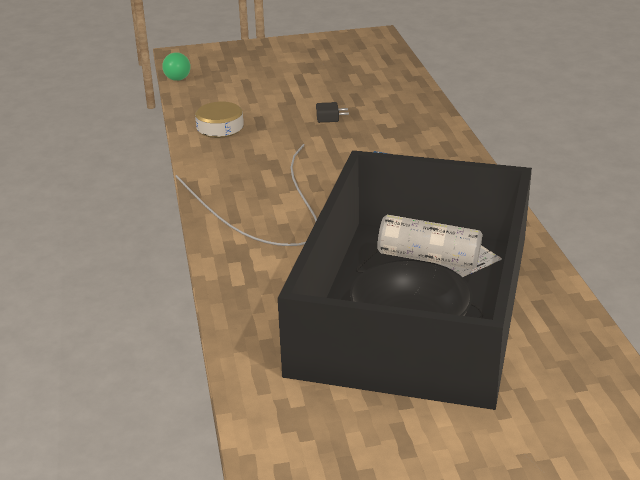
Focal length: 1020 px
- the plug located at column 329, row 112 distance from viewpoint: 6.0ft
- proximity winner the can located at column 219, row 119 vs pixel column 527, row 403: Pixel column 527, row 403
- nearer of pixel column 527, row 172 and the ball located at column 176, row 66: Pixel column 527, row 172
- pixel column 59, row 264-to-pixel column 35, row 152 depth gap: 1.7ft
